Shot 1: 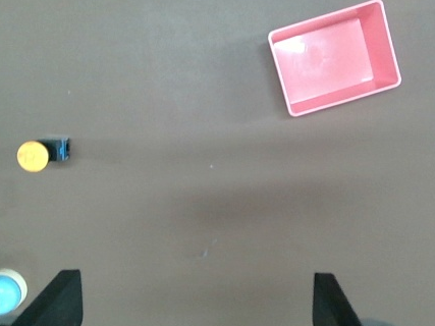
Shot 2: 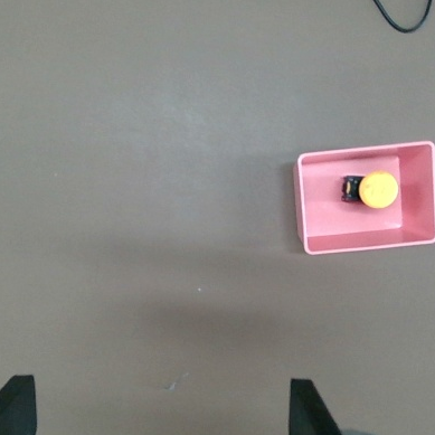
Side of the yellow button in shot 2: right.
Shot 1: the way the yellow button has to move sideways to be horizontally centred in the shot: right.
